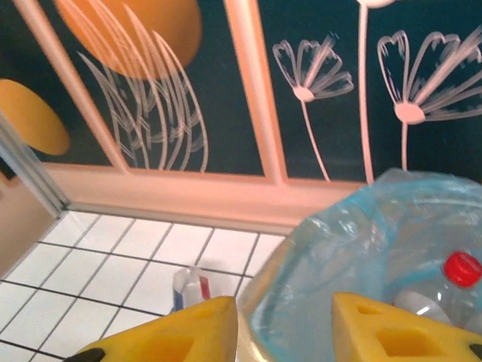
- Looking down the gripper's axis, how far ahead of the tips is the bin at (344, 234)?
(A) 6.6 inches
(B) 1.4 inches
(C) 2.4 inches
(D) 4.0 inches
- A
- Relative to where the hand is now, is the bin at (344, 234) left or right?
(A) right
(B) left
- A
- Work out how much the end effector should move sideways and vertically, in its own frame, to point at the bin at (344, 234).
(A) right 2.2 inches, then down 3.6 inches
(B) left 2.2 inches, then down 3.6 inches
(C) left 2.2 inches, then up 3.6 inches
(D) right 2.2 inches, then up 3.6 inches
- A
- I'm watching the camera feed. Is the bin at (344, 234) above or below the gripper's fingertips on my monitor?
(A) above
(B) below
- A
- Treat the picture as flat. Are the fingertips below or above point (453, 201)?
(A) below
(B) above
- A
